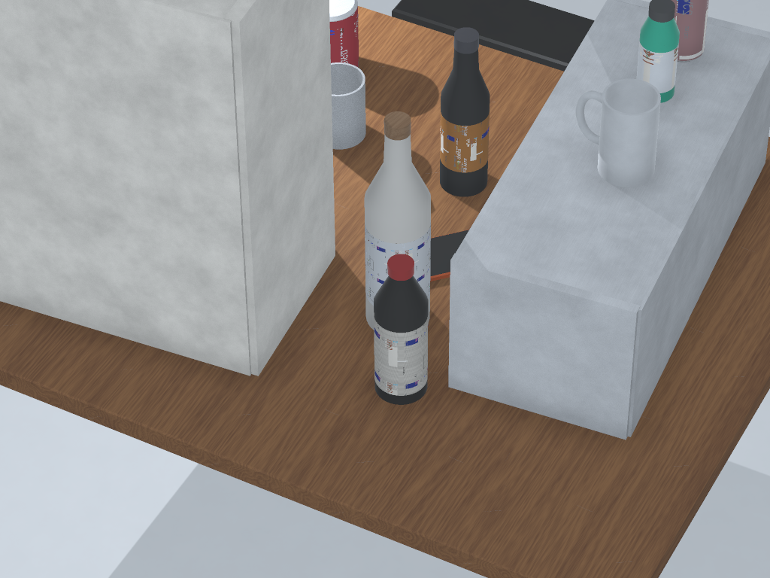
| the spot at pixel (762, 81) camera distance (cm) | 314 |
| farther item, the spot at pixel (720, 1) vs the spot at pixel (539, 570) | spot at pixel (720, 1) |
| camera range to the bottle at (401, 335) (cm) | 293 |
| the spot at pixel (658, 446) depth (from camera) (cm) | 296 |
